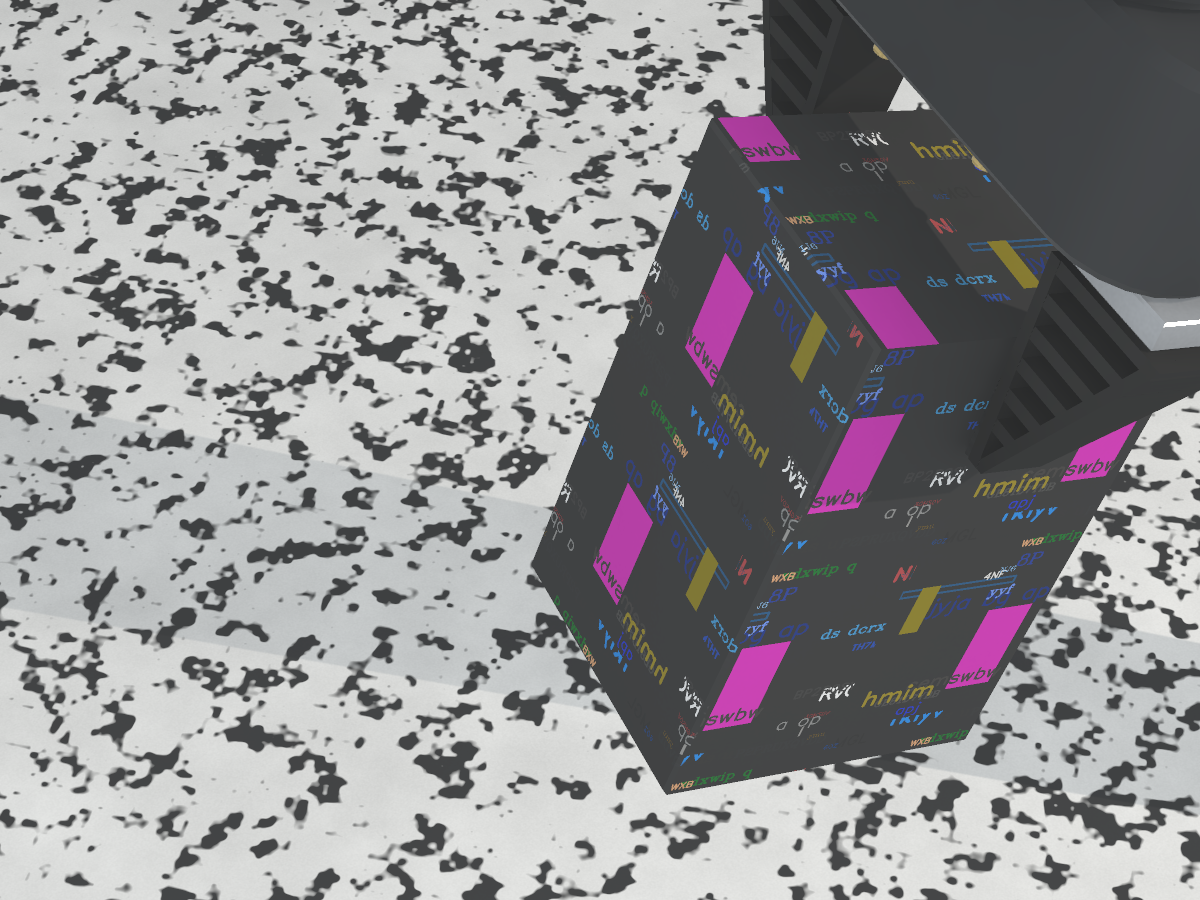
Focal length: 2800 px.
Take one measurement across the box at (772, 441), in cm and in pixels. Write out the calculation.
Actual span ≈ 9.8 cm
Edge pixels: (607, 375), (1067, 560)
Span in the image = √((1067 − 607)² + (560 − 375)²) = 496 px
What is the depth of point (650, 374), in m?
0.54
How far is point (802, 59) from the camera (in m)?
0.54
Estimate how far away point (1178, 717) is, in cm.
95.4
